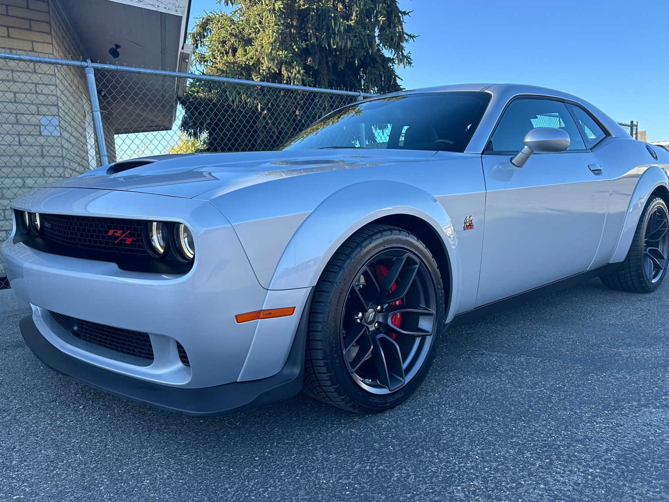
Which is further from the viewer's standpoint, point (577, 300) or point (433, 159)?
point (577, 300)

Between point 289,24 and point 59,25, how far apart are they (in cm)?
1120

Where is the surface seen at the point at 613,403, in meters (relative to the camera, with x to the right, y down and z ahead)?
(1.13, 0.62, 2.07)

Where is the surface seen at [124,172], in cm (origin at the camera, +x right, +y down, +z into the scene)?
(-92, -34, 226)

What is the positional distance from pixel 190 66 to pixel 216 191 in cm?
983

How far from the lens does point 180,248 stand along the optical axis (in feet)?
5.39

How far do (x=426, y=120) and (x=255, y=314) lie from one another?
1640mm

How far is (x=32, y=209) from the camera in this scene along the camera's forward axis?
2.14 metres

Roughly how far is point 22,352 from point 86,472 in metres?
1.54

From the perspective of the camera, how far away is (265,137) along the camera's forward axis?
12.5 metres

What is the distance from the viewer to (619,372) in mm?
2383

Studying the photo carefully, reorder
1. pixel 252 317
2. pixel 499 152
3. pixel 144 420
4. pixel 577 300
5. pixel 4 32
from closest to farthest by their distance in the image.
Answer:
pixel 252 317, pixel 144 420, pixel 499 152, pixel 577 300, pixel 4 32

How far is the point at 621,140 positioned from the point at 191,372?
3411 millimetres

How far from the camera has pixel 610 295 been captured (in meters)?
3.89

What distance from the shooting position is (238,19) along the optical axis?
18.8 metres

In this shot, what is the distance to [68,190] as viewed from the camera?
2087 mm

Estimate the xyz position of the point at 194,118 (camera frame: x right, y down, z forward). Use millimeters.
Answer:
(-2948, -2801, 10867)

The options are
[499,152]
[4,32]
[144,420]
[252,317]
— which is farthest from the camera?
[4,32]

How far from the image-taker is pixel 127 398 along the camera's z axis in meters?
1.70

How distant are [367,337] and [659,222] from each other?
121 inches

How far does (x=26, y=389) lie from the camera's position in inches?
94.2

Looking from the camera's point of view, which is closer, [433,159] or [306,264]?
[306,264]
